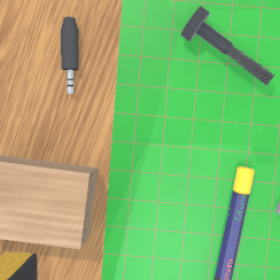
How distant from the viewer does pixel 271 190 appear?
0.766 ft

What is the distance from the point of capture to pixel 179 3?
0.23m

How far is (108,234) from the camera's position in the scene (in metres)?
0.24

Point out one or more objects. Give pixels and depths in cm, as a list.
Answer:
- bolt (223, 45): 21.9 cm
- block (34, 201): 22.0 cm

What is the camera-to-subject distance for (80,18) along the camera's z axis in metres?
0.24

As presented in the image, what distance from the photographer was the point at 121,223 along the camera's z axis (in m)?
0.24

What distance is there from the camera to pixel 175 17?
233 mm

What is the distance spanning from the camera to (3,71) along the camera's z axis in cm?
24.4

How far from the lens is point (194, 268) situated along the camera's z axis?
23.9 cm
